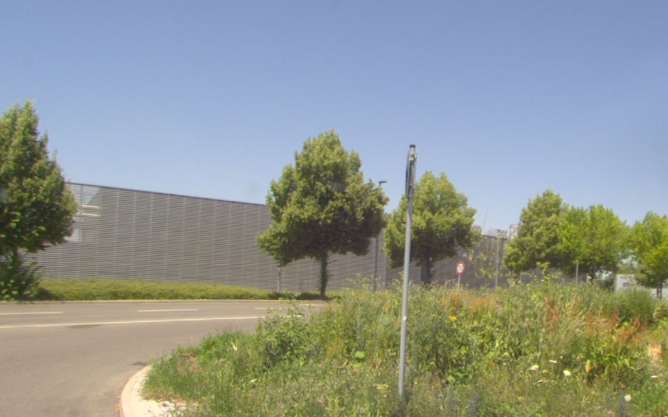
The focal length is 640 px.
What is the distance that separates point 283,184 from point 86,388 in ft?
98.5

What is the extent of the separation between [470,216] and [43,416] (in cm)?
4160

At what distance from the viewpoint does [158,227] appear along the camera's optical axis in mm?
52532

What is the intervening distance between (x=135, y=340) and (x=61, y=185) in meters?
13.9

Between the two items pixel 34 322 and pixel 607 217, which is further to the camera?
pixel 607 217

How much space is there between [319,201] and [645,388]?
32.4 m

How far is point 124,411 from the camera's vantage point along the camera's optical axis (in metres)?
8.23

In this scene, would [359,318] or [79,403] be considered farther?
[359,318]

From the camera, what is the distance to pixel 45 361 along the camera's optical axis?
1385 cm

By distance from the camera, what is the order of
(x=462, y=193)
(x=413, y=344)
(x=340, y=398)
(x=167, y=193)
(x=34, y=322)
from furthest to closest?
1. (x=167, y=193)
2. (x=462, y=193)
3. (x=34, y=322)
4. (x=413, y=344)
5. (x=340, y=398)

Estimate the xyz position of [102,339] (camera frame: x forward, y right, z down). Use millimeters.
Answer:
(18528, -6553, 3623)

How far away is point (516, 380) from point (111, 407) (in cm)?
567

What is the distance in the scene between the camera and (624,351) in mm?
8381

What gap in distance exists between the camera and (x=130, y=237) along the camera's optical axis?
51.6m

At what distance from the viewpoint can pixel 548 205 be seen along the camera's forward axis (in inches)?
2274

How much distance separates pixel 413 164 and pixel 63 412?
5623 millimetres

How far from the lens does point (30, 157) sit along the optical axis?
100 ft

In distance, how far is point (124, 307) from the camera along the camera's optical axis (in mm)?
29137

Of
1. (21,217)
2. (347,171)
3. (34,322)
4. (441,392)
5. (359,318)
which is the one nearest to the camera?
(441,392)

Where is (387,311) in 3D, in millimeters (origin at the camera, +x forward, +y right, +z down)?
(13643, 1183, 2161)

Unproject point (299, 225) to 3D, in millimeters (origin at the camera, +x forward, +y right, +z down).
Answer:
(38955, -1988, 1039)

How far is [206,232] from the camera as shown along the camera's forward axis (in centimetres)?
5394
